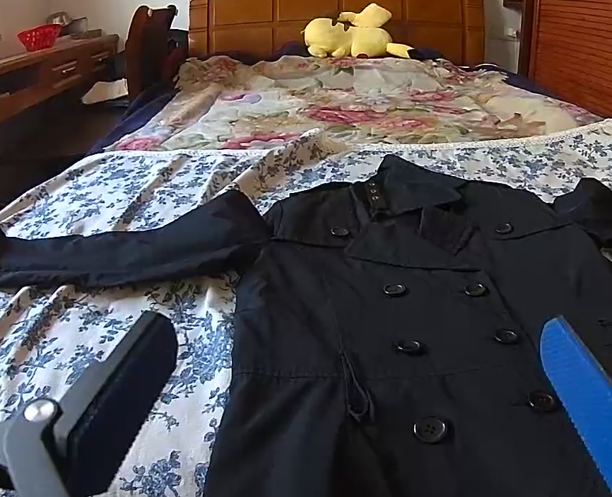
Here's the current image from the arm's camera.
Input: How far is point 179,104 from me, looking through this camera? Tell me briefly.
Output: About 131.3 centimeters from the camera.
Input: what depth is point 514,404 at
Tell me briefly.
Output: Roughly 30.1 centimeters from the viewpoint.
Input: Estimate how far from the lens point 456,194 is. Tell me briefly.
Output: 62.6 centimeters from the camera.
Input: In this picture, how far from the camera is point 25,227? Tell me briefly.
Output: Approximately 63.5 centimeters.
Input: Could you figure out which of point 304,262 and point 319,445 is farther away? Tell me briefly.
Output: Point 304,262 is deeper.
Input: Please compute the straight-line distance between point 319,445 and point 25,227. Tell me briefly.
Output: Roughly 62.7 centimeters in a straight line.
Input: How far away does point 396,81 sit from the point where this was shot? Tell me briefly.
Output: The camera is 155.8 centimeters from point 396,81.
Input: What's the length of the vector from point 396,81 to point 304,262? Tell me briefly.
Output: About 127.9 centimeters.
